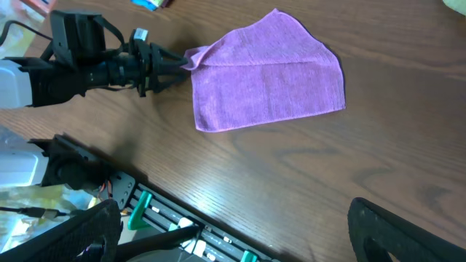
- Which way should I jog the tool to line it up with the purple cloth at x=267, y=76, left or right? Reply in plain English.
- The purple cloth at x=267, y=76 is positioned to the gripper's right.
